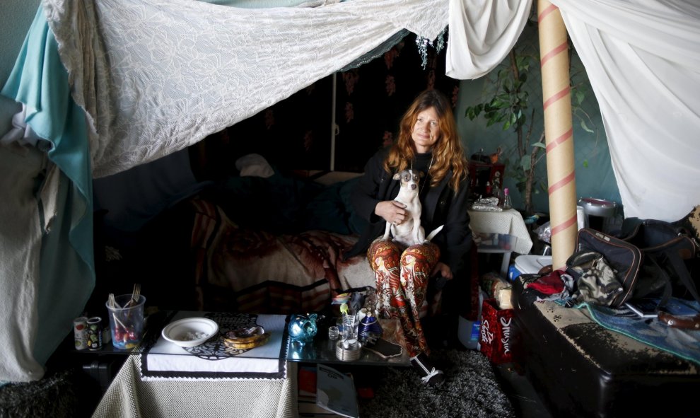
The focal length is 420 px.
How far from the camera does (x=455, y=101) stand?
348 cm

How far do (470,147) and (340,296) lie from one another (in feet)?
6.66

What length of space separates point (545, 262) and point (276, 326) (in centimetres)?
153

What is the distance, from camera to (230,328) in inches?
64.9

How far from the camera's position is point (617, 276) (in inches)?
67.5

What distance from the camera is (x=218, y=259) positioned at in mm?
2287

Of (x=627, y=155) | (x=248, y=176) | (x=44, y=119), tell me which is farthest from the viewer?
(x=248, y=176)

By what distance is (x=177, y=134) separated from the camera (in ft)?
5.16

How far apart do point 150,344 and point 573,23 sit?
2090mm

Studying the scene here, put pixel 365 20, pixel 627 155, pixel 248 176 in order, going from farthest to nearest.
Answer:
pixel 248 176, pixel 627 155, pixel 365 20

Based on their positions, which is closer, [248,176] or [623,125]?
[623,125]

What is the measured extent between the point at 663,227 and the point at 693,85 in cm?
62

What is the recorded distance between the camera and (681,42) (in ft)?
5.51

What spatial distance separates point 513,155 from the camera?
3355 mm

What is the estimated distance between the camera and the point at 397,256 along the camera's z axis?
201 centimetres

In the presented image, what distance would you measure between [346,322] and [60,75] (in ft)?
4.31

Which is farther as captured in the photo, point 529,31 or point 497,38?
point 529,31

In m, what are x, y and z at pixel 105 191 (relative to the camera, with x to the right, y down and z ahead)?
(-1.34, -0.10, 2.28)

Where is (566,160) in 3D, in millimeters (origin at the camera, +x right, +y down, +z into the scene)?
(990, -224, 1909)

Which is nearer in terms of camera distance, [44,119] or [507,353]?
[44,119]

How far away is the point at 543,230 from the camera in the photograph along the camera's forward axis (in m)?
2.54

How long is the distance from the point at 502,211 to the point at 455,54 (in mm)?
1231

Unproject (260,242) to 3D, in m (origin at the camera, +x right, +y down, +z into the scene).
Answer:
(-0.52, 0.20, 2.41)
